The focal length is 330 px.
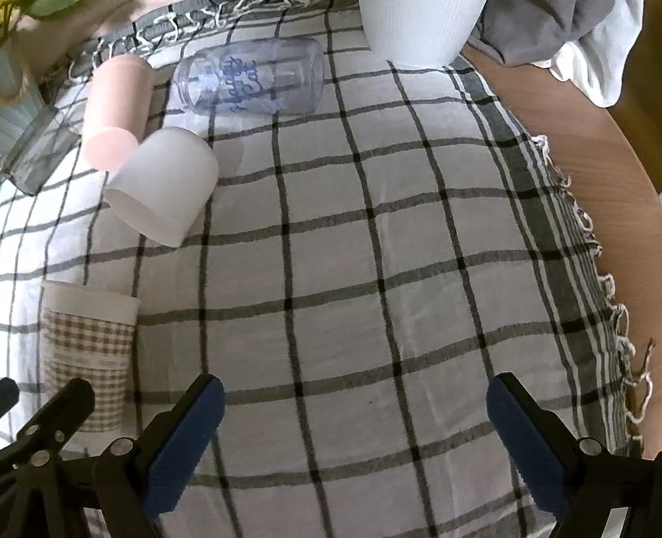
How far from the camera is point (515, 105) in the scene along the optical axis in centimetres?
27.9

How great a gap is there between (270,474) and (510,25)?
49.0cm

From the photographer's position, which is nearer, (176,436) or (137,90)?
(176,436)

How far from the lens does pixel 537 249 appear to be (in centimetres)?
20.9

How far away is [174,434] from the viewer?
0.073 metres

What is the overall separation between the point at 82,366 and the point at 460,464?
0.224 m

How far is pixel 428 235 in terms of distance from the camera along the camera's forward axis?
0.217 m

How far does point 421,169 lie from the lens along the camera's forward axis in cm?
23.8

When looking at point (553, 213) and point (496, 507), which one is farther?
point (553, 213)

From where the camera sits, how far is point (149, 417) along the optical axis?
0.179 meters

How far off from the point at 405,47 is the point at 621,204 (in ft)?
0.877

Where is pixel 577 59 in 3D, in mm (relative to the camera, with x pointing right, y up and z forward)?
(304, 273, 272)

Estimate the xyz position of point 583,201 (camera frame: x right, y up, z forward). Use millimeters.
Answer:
(224, 64, 232)

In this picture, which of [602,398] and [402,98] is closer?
[602,398]

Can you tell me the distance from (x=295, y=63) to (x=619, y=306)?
0.303 meters

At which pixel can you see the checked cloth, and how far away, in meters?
(378, 262), 0.211 meters

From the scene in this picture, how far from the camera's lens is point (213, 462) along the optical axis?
168mm

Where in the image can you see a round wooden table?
(648, 235)

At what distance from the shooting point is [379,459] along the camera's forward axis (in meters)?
0.166
